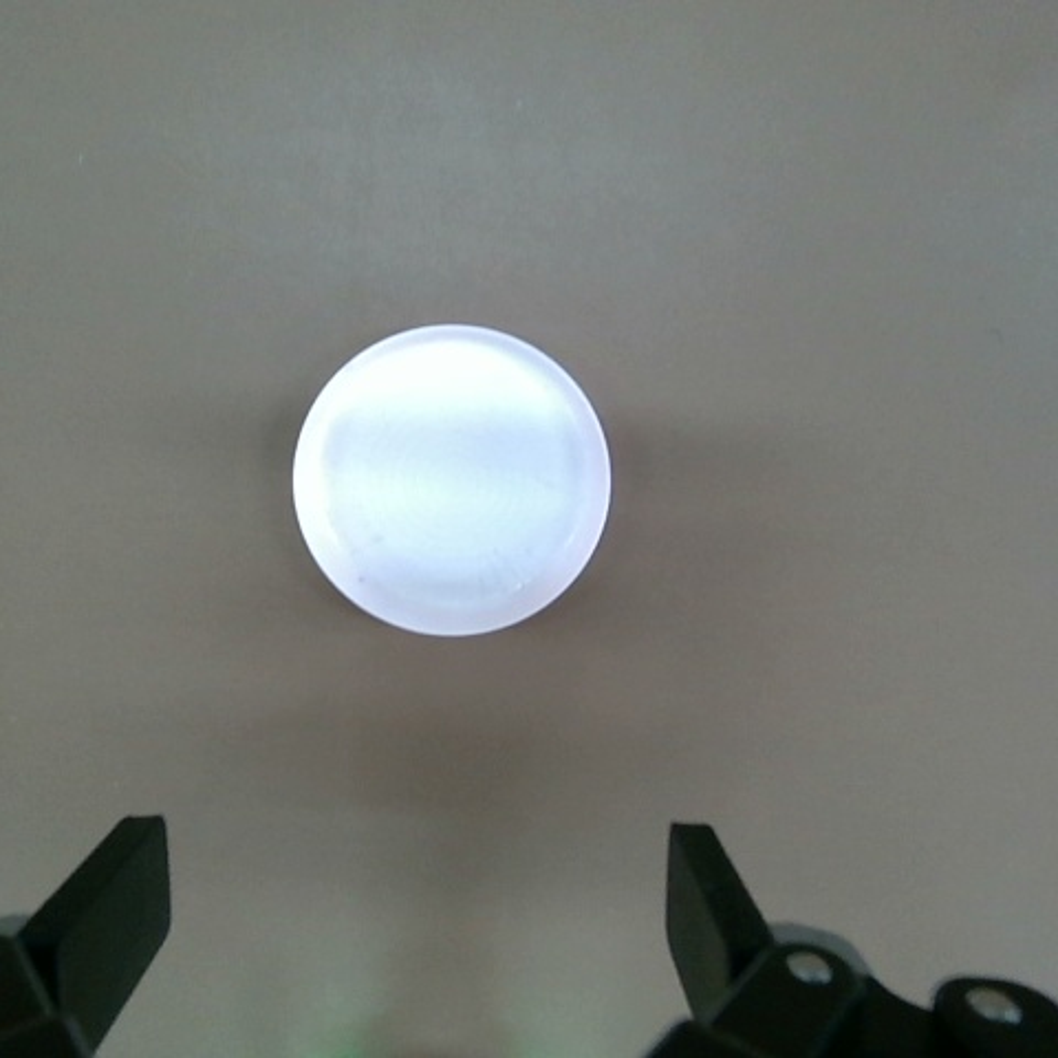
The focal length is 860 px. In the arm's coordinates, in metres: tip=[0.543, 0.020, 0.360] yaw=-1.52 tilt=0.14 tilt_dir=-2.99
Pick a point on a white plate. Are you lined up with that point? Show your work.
White plate: at (455, 452)
Going straight down, the gripper lands at: (449, 482)
Error right in the image ~ 0.004 m
Error up in the image ~ 0.018 m
Image right, in the arm's axes = (cos(yaw), sin(yaw)) = (cos(-1.52), sin(-1.52)) = (0.051, -0.999)
Image up, in the arm's axes = (-sin(yaw), cos(yaw)) = (0.999, 0.051)
Move = error right * image right + error up * image up = 0.004 * (0.051, -0.999) + 0.018 * (0.999, 0.051) = (0.018, -0.003) m
Target = tip + move = (0.543, 0.020) + (0.018, -0.003) = (0.561, 0.017) m
Length of the move = sqrt(0.018**2 + (-0.003)**2) = 0.018 m
Lined up (within 0.02 m)? 0.018 < 0.02, so yes
